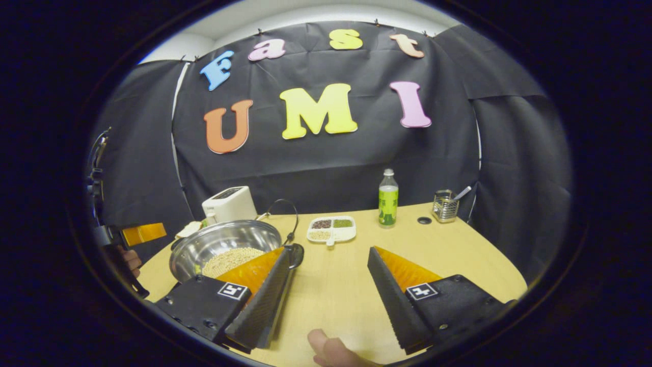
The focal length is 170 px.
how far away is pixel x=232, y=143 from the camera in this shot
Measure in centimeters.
Around 69.5 centimeters.
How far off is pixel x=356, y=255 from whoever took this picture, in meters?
The camera is 0.406 meters from pixel x=356, y=255.
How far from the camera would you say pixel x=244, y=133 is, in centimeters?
It's about 69.1 centimeters away.
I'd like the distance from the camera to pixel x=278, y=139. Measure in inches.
Maybe 28.3 inches.
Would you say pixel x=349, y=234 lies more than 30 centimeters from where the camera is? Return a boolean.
True
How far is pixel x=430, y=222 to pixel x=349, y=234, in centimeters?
I get 29.9 centimeters.
